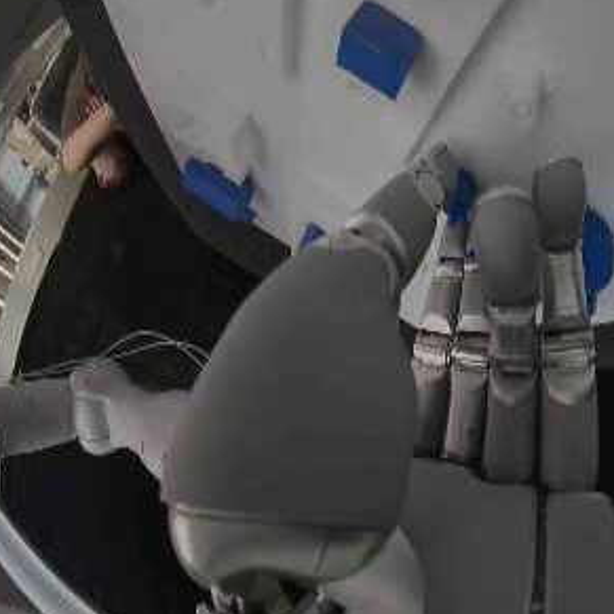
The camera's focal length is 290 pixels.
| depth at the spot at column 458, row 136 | 4.0 in |
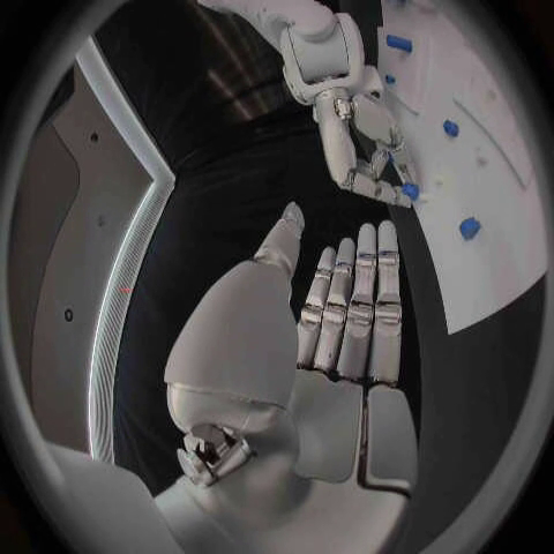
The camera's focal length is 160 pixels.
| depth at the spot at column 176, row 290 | 31.7 in |
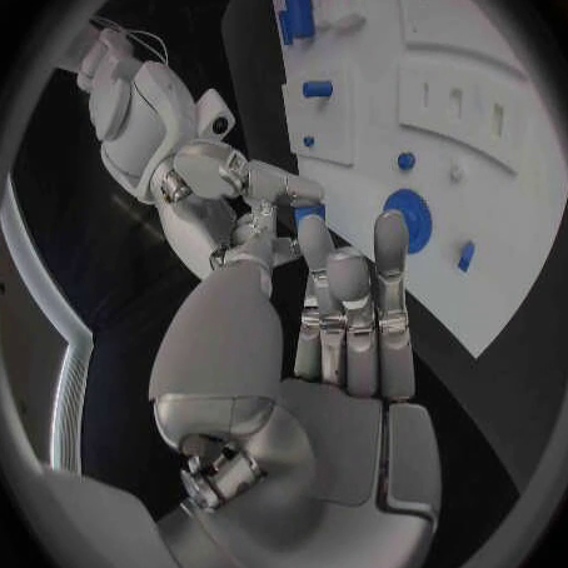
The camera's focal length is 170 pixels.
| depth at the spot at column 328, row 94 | 5.9 in |
